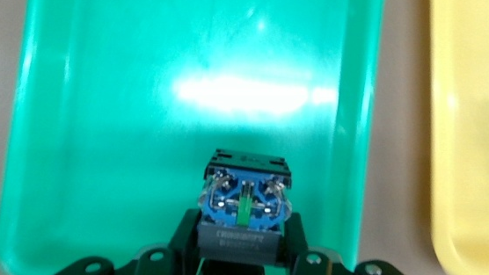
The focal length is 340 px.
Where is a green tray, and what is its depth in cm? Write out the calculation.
Pixel: (160, 27)
Opposite edges: (20, 70), (371, 105)
Size in the image = √((371 - 20)² + (105 - 70)²) = 353 px
Actual size ≈ 24.7 cm
Depth = focal length × actual size / size in the image = 340 × 24.7 / 353 = 23.8 cm
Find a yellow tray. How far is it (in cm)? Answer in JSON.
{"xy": [477, 71], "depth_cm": 27.3}
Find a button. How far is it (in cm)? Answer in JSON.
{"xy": [245, 199], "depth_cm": 13.8}
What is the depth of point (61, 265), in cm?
23.7
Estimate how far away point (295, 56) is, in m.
0.27
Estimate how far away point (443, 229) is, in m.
0.24
